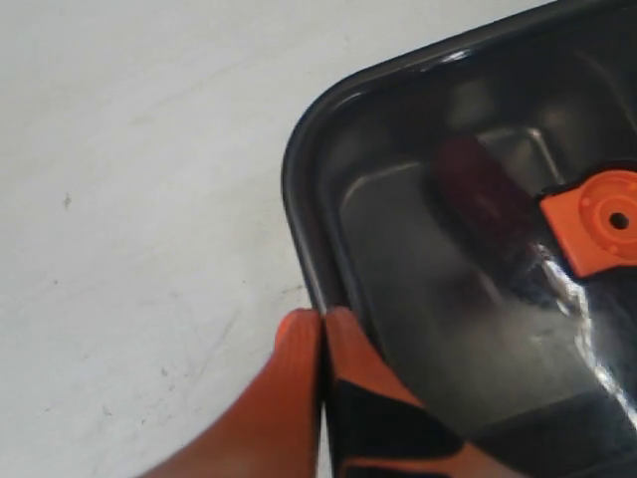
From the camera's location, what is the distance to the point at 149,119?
24.6 cm

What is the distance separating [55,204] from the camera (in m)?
0.24

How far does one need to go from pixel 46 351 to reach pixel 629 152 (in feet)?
0.82

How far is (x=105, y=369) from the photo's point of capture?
0.699ft

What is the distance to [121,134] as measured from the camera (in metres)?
0.24

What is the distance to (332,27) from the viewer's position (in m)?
0.25

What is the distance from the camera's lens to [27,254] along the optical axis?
0.756ft

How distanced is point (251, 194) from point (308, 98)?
0.186 ft

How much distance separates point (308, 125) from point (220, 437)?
4.83 inches

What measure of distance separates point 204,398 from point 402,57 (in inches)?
6.20

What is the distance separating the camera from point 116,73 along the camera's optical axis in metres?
0.26

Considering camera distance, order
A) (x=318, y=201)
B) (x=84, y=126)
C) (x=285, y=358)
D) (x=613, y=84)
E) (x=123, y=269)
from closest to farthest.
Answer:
(x=285, y=358), (x=318, y=201), (x=613, y=84), (x=123, y=269), (x=84, y=126)

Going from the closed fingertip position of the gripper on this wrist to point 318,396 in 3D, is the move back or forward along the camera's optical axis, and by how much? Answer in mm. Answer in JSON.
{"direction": "back", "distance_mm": 25}

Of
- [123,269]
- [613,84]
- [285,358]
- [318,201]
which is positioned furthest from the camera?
[123,269]

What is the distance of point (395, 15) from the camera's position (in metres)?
0.25

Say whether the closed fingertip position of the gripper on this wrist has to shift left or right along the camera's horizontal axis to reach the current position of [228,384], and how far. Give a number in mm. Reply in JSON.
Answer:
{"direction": "left", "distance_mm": 39}

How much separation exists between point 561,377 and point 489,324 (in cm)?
3.4

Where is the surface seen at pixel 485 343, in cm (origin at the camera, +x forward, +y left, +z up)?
(20.5, -7.0, -5.3)

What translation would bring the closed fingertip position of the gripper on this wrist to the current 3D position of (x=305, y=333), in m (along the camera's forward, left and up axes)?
(-0.019, 0.004, 0.008)

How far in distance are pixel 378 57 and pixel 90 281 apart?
17.5cm

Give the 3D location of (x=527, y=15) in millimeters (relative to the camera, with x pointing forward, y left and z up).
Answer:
(177, -75, 72)

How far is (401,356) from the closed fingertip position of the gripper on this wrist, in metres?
0.10

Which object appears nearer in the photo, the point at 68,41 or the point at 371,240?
the point at 371,240

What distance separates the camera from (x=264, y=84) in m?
0.25

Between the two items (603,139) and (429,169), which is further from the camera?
(429,169)

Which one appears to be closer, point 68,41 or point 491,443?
point 491,443

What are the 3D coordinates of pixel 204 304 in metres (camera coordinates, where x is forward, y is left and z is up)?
(0.218, 0.050, -0.039)
